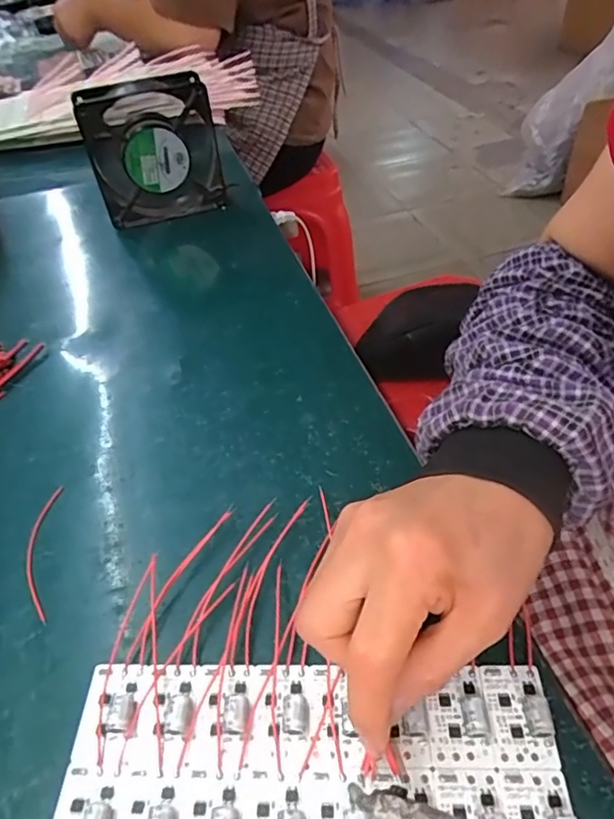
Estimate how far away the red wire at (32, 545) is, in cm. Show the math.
Opposite edges: (59, 487), (41, 622)
Real size ~ 7.7 cm
Size in pixels = sqrt((59 - 41)**2 + (622 - 487)**2) = 136 px
Focal length ~ 550 px
Distance = focal length * real size / size in pixels = 550 * 7.7 / 136 = 31.1 cm
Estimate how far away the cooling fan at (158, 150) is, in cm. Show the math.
Opposite edges: (136, 79), (165, 220)
Real size ~ 13.8 cm
Size in pixels = sqrt((165 - 136)**2 + (220 - 79)**2) = 144 px
Distance = focal length * real size / size in pixels = 550 * 13.8 / 144 = 52.7 cm
